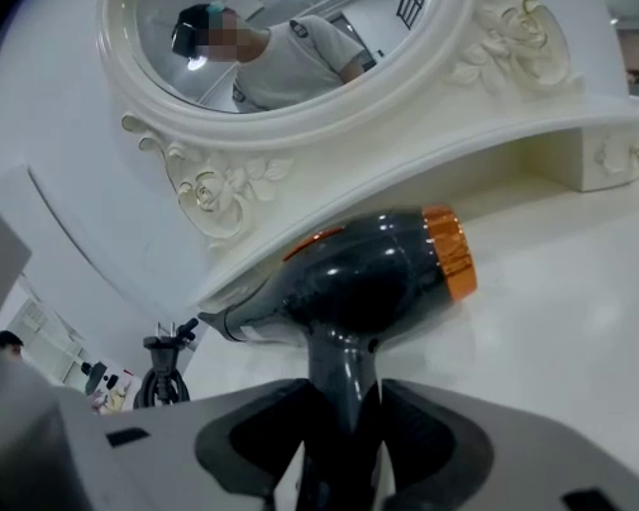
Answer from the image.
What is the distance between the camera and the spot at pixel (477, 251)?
Maybe 13.8 cm.
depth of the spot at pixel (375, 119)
19.9 cm, roughly.
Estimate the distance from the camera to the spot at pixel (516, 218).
Close to 12.9 cm.
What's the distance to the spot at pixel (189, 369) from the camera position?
I'd say 31.8 cm.
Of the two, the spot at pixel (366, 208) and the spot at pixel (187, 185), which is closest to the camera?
Should be the spot at pixel (366, 208).
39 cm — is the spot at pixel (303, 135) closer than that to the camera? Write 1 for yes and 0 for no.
1
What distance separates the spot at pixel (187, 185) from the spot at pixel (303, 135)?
It's about 21.4 cm.
